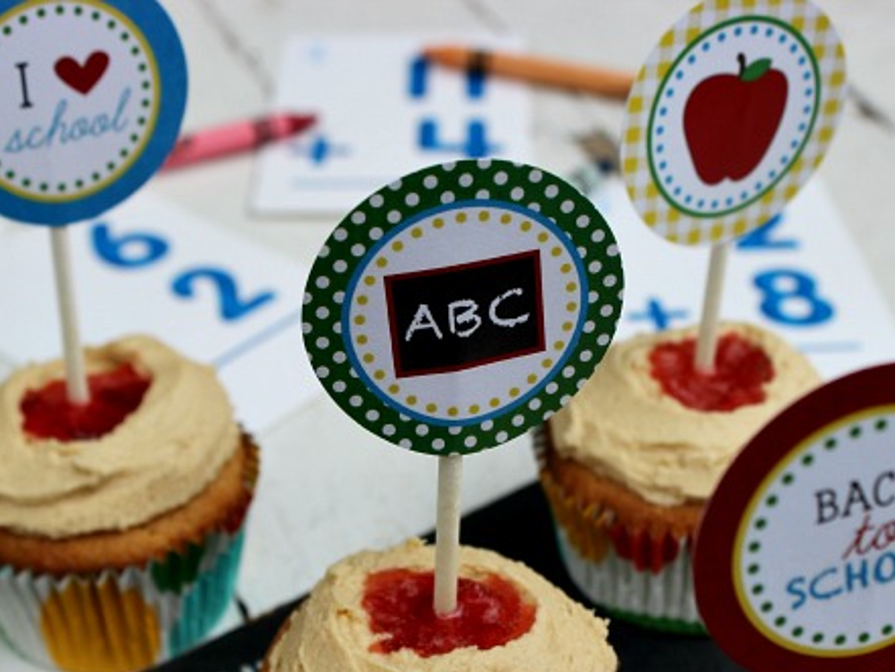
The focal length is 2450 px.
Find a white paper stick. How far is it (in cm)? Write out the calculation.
Position in the image: (67, 317)
Edges: (55, 226), (80, 402)
Apparent span = √((80 − 55)² + (402 − 226)²) = 178 px
True span ≈ 3.8 cm
Distance from the camera = focal length × true span ÷ apparent span = 2450 × 3.8 ÷ 178 = 52.3 cm
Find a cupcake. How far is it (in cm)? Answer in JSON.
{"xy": [104, 506], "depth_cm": 51.7}
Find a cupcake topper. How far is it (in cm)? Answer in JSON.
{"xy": [869, 536], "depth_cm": 40.5}
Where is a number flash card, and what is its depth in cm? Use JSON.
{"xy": [143, 293], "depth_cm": 64.7}
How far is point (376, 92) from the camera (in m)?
0.744
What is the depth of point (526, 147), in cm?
71.6
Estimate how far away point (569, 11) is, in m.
0.801
